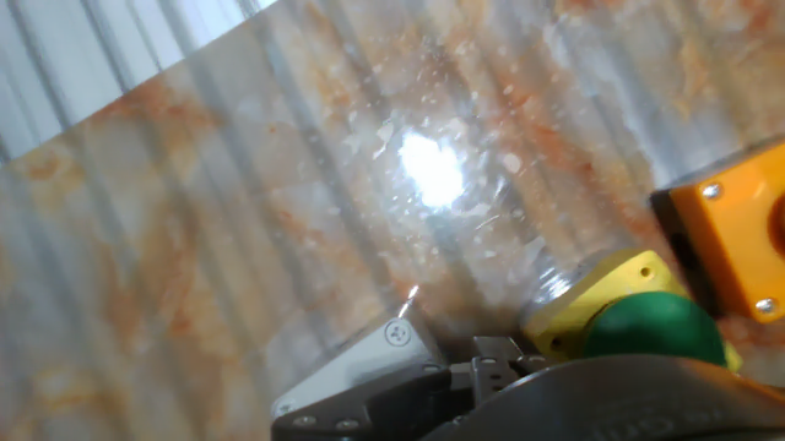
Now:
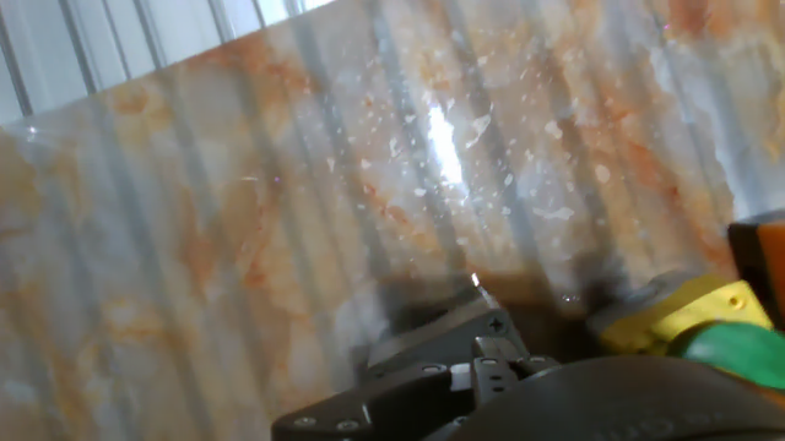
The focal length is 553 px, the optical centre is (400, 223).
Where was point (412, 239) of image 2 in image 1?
[334, 260]
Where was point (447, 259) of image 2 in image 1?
[371, 274]
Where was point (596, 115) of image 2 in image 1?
[497, 105]
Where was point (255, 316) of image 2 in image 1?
[186, 363]
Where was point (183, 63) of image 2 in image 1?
[88, 120]
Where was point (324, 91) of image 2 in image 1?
[226, 124]
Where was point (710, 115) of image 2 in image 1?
[614, 86]
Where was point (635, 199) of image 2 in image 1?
[552, 182]
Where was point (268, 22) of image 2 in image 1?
[164, 66]
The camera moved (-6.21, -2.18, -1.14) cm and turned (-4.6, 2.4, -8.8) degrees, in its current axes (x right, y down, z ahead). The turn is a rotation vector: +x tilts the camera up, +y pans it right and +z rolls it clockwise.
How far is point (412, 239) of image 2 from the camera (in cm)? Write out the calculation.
Match in image 1: (334, 260)
Lens distortion: small
With the camera's turn undone = (334, 260) rotated by (4.6, -2.4, 8.8) degrees = (309, 203)
Disparity in x = 309 - 412 = -103 px
Pixels from centre = 309 - 400 = -91 px
Depth = (focal length * move right - pixels from centre * move ahead) / disparity = (553 * (-6.21) - (-91) * (-1.14)) / (-103) = (-3434.13 - 103.74) / (-103) = -3537.87 / (-103) = 34.3 cm
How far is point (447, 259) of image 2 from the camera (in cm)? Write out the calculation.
Match in image 1: (371, 274)
Lens distortion: small
With the camera's turn undone = (371, 274) rotated by (4.6, -2.4, 8.8) degrees = (344, 223)
Disparity in x = 344 - 447 = -103 px
Pixels from centre = 344 - 400 = -56 px
Depth = (focal length * move right - pixels from centre * move ahead) / disparity = (553 * (-6.21) - (-56) * (-1.14)) / (-103) = (-3434.13 - 63.84) / (-103) = -3497.97 / (-103) = 34.0 cm
